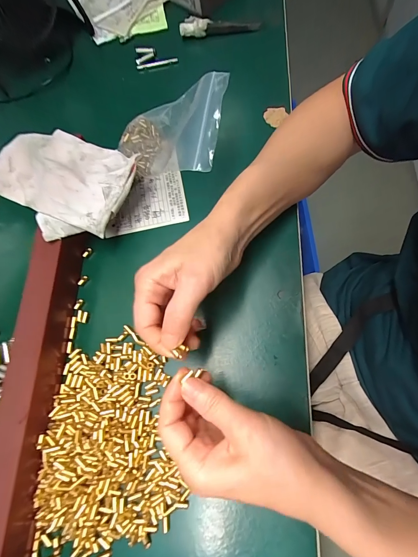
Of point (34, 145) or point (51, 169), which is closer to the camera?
point (51, 169)

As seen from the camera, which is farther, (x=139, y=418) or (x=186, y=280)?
(x=139, y=418)

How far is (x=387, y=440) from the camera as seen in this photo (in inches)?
13.07

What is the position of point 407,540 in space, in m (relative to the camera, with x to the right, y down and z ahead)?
(0.116, 0.154, 0.150)

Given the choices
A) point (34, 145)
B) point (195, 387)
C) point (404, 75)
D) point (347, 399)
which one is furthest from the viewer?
point (347, 399)

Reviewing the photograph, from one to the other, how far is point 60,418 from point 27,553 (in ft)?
0.32

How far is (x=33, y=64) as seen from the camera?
1.324ft

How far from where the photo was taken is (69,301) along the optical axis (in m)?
0.29

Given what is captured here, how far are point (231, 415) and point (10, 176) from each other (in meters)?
0.35

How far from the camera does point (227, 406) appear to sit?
17.4 centimetres

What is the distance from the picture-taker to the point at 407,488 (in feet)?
1.10

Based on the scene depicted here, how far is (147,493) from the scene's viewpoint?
0.752ft

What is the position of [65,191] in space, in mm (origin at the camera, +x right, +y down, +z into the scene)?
(-130, -78, 288)

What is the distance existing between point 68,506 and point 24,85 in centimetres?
46.3

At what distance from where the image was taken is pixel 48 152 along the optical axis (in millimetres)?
307

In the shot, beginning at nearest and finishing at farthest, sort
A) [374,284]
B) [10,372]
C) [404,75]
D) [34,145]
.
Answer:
[404,75] → [10,372] → [34,145] → [374,284]

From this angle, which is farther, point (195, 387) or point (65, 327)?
point (65, 327)

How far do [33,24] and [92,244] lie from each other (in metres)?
0.28

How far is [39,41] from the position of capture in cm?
39.3

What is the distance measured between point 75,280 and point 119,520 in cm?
21.1

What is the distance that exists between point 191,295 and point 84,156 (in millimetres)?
197

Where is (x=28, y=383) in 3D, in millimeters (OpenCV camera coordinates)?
(-156, 94, 265)

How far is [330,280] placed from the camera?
0.47m
